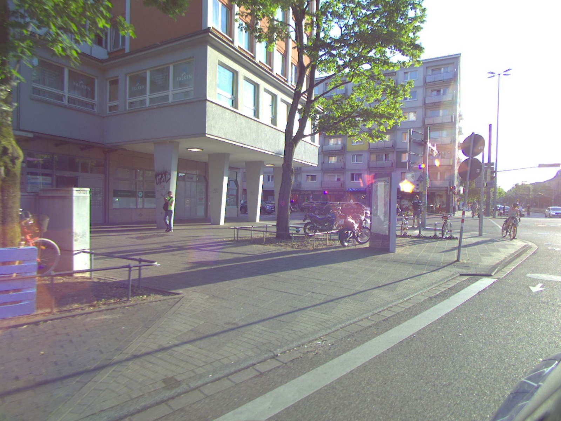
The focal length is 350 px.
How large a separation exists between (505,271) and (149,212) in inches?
700

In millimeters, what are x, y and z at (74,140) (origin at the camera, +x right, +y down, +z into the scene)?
(-9222, -3005, 14868)

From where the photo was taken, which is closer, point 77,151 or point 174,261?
point 174,261

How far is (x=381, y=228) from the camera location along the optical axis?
11.3 m

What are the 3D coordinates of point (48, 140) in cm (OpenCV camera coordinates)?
(-1060, -305, 1508)

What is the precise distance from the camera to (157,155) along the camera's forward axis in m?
16.1

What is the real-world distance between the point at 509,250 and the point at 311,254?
6.10 m

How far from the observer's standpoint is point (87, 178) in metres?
16.8

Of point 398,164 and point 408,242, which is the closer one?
point 408,242

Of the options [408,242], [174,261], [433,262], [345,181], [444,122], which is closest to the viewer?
[174,261]

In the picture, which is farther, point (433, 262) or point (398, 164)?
point (398, 164)

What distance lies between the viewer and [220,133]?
15.3 metres

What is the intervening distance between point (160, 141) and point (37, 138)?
5.20 m

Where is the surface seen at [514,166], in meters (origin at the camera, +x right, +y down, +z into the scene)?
(29.24, -5.29, 46.08)

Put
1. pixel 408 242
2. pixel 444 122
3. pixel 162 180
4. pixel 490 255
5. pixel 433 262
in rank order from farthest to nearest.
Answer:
pixel 444 122 → pixel 162 180 → pixel 408 242 → pixel 490 255 → pixel 433 262

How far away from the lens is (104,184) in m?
17.7

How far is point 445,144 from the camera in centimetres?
4942

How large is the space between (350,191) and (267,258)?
1993 inches

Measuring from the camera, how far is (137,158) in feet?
63.8

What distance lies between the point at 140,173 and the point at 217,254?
13.9 metres

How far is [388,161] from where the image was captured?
170 feet

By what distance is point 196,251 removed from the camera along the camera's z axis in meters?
9.67

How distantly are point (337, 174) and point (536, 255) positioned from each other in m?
46.7
